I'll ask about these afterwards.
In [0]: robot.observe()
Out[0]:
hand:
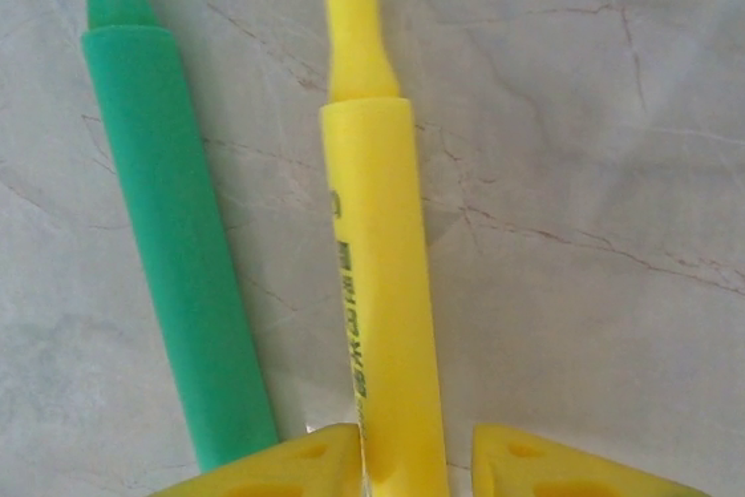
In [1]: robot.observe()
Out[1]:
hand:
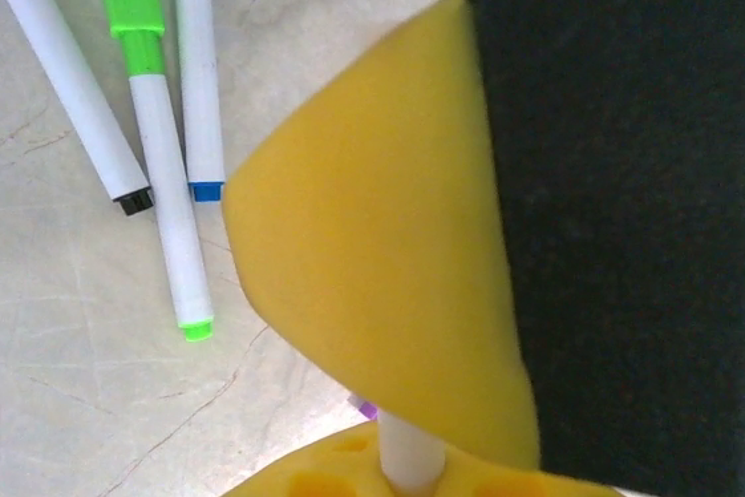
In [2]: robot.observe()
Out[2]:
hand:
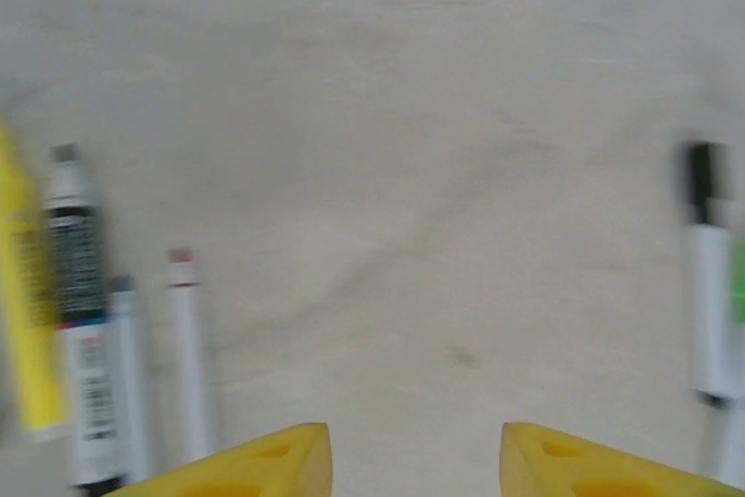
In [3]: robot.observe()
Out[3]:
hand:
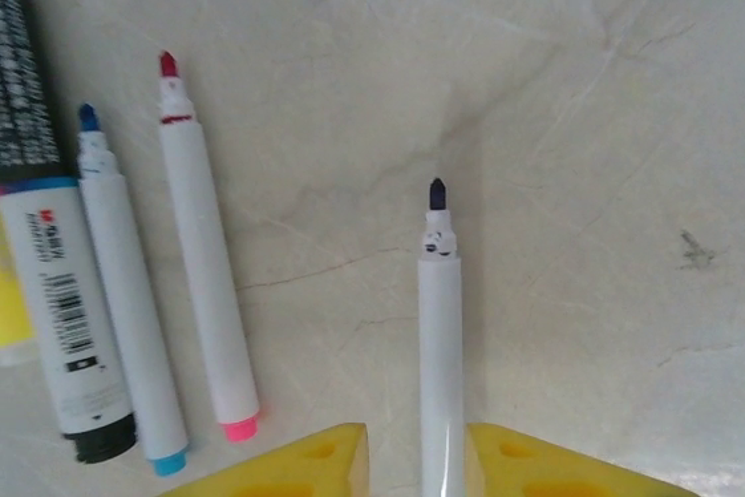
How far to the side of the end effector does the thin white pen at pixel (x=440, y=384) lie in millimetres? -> Measured sideways from the fingers, the position of the thin white pen at pixel (x=440, y=384) is 6 mm right.
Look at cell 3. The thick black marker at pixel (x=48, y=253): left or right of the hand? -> Measured against the claw, the thick black marker at pixel (x=48, y=253) lies left.
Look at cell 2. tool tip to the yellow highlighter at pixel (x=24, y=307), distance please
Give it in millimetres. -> Straight-line range from the fingertips to the yellow highlighter at pixel (x=24, y=307): 170 mm.
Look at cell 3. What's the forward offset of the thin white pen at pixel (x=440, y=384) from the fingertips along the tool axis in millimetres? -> Moving straight along its axis, the tool tip reaches the level of the thin white pen at pixel (x=440, y=384) after 23 mm.
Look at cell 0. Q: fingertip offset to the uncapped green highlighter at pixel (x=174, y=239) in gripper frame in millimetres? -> Reaching the uncapped green highlighter at pixel (x=174, y=239) means the fingers travel 42 mm left, 35 mm up and 15 mm forward.
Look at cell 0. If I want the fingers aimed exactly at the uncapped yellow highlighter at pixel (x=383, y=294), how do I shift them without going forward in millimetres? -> You point straight at the uncapped yellow highlighter at pixel (x=383, y=294) after moving 5 mm left and 30 mm up.
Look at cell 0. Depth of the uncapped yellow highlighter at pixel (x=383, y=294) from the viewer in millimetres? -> Measured from the camera, the uncapped yellow highlighter at pixel (x=383, y=294) is 84 mm away.
